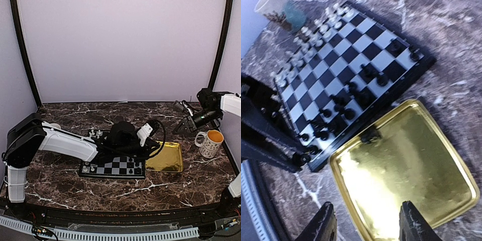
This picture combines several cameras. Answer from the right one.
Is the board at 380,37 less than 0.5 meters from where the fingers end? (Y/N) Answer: Y.
